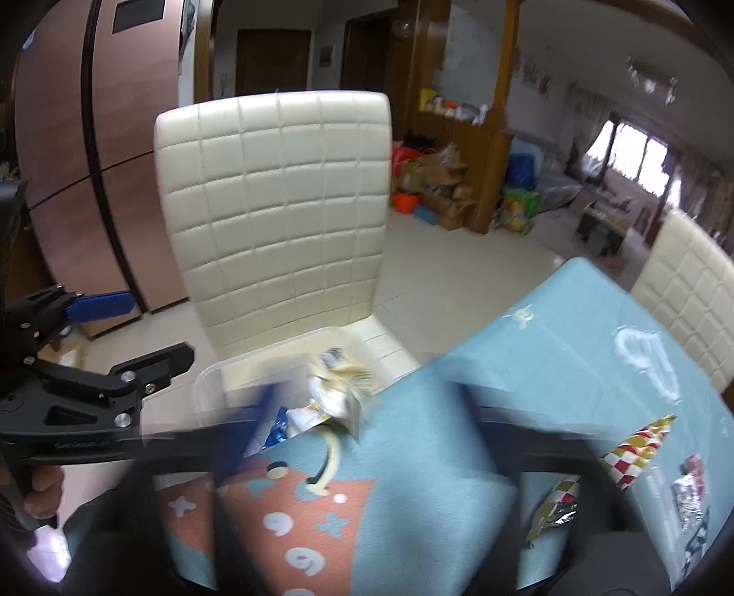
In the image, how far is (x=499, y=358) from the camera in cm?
24.1

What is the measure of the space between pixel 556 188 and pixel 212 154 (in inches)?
144.35

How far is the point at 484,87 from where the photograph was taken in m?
1.737

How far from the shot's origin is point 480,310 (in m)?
1.465

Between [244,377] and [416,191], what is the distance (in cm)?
206.4

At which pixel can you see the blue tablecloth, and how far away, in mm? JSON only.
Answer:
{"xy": [528, 376], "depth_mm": 226}

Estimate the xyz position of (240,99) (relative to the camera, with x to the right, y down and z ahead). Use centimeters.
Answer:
(-19.1, -29.5, 32.2)

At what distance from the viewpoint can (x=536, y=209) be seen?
2224 millimetres

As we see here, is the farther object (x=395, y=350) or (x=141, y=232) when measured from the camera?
(x=141, y=232)

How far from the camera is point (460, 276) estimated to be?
5.526 ft

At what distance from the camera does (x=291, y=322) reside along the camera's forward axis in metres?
0.586

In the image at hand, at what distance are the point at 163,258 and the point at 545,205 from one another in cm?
361.9

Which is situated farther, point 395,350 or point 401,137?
point 401,137

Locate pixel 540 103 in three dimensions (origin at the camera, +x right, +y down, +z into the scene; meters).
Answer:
(2.720, -2.988, 3.039)

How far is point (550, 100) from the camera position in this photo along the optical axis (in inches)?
122.69

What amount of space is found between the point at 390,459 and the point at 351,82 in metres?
3.763

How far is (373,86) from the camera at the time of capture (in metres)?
2.766

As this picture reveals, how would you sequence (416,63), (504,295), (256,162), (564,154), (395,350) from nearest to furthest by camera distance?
1. (256,162)
2. (395,350)
3. (504,295)
4. (416,63)
5. (564,154)
